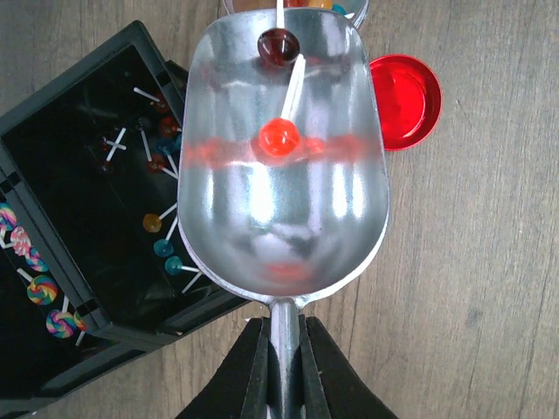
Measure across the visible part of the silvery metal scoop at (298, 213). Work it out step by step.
Real size ≈ 6.0 cm
Edges: (179, 213), (387, 213)
Size in pixels = 387 - 179 = 208 px
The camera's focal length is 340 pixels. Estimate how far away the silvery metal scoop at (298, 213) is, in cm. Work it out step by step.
Distance = focal length * real size / size in pixels = 340 * 6.0 / 208 = 9.8 cm
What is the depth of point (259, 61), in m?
0.12
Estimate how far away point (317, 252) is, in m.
0.10
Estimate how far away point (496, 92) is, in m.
0.24
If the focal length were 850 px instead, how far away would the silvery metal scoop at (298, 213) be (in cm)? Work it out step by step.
Distance = focal length * real size / size in pixels = 850 * 6.0 / 208 = 24.5 cm
